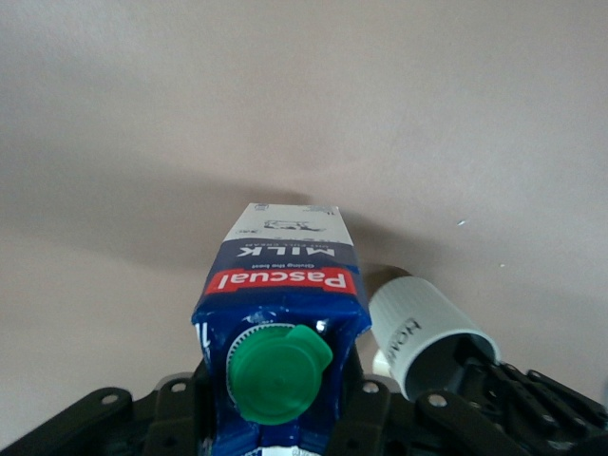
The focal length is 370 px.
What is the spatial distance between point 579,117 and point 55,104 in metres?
0.469

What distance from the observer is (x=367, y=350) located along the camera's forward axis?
1.294ft

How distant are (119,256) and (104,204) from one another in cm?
5.0

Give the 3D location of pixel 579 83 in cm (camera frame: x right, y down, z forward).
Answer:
(25.2, -13.8, 33.9)

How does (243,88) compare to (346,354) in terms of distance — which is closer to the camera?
(346,354)

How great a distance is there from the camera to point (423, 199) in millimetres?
356

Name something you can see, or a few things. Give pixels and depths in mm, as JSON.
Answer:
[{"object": "cup", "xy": [417, 332], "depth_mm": 271}, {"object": "milk", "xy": [285, 285], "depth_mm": 135}]

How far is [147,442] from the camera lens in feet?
0.278

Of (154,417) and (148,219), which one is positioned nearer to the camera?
(154,417)

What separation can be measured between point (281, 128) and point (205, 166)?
0.246ft

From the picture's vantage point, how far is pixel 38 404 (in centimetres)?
37.9

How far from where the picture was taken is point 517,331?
41.5cm

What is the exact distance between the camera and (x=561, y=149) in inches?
14.03

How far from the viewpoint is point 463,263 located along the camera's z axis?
15.03 inches

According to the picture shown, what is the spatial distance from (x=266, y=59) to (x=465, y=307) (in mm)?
319

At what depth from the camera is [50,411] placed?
0.383 meters

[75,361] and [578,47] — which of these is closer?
[578,47]

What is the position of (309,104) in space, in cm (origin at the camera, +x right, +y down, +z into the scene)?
(0.2, -11.1, 32.0)
